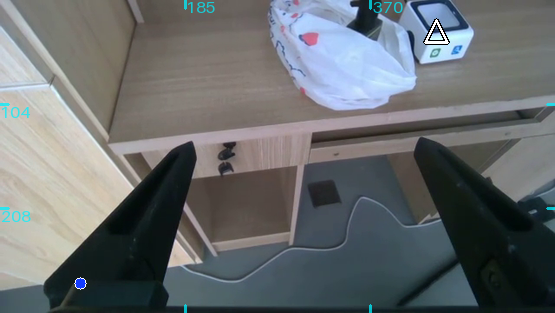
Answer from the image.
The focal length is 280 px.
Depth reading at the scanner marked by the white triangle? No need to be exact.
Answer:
504 millimeters
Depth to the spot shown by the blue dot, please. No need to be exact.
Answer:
67 millimeters
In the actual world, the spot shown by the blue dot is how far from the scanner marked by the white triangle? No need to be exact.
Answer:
609 millimeters
